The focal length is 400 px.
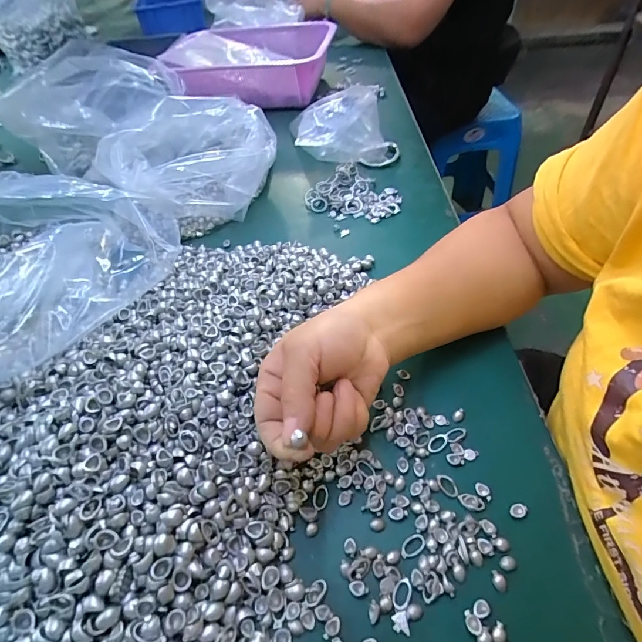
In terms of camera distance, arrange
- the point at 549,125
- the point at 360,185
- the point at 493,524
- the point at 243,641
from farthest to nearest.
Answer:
the point at 549,125
the point at 360,185
the point at 493,524
the point at 243,641

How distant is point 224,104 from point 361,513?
52.3 centimetres

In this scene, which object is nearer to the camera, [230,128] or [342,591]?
[342,591]

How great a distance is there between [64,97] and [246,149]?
0.965 feet

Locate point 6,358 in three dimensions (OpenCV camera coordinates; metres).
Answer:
(-0.262, 0.032, 0.336)

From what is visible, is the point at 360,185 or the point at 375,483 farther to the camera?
the point at 360,185

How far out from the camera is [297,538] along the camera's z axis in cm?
26.3

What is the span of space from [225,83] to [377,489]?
2.174 ft

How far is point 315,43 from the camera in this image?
2.563 feet

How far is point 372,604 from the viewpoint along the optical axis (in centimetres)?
23.4

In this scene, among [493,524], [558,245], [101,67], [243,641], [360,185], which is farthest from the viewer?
[101,67]

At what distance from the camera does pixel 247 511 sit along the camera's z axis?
0.854 feet

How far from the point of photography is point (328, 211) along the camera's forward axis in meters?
0.497

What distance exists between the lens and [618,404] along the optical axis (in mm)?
224

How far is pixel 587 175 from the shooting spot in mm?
259

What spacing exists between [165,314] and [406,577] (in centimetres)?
27.1

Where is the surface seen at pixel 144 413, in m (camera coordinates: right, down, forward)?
(-0.125, 0.065, 0.285)

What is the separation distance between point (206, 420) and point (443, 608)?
0.619ft

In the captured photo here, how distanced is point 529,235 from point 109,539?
0.375m

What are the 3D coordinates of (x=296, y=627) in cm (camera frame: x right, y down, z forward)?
(-1.4, 17.5, 23.0)

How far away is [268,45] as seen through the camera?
2.482 ft

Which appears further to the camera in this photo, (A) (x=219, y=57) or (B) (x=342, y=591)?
(A) (x=219, y=57)

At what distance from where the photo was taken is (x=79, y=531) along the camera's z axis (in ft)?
0.768
